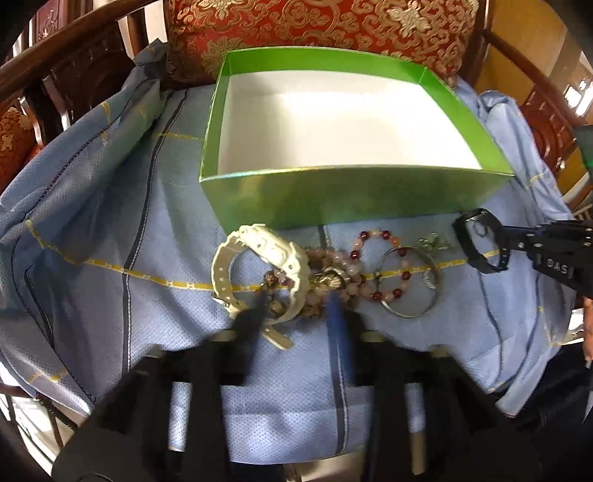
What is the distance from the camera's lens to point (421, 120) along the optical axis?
24.7cm

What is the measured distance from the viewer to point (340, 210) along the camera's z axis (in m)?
0.167

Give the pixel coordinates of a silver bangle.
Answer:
[411,311]

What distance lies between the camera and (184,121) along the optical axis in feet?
0.736

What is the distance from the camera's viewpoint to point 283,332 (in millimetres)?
148

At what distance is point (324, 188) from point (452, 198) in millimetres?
131

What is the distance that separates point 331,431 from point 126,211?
9.97 inches

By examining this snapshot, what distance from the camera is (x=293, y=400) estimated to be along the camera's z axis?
0.126 m

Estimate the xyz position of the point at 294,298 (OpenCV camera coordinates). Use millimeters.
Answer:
(-1, 36, 129)

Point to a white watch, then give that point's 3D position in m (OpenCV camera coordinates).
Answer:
(274,248), at (-0.012, 0.006, 0.126)

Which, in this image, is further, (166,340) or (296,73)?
(296,73)

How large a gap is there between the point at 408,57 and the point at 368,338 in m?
0.335

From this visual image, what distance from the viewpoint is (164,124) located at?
8.53 inches

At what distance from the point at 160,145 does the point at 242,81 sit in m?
0.129

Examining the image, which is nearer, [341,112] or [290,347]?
[290,347]

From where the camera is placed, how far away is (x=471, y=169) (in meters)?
0.132

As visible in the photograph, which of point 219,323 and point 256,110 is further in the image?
point 256,110

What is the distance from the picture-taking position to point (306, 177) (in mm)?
124

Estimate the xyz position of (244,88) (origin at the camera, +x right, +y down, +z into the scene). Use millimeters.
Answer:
(-66, -191, 242)

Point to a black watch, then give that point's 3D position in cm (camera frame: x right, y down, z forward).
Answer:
[478, 241], at (20.1, 0.5, 19.2)

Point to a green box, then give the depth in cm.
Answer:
(352, 193), 14.7 cm
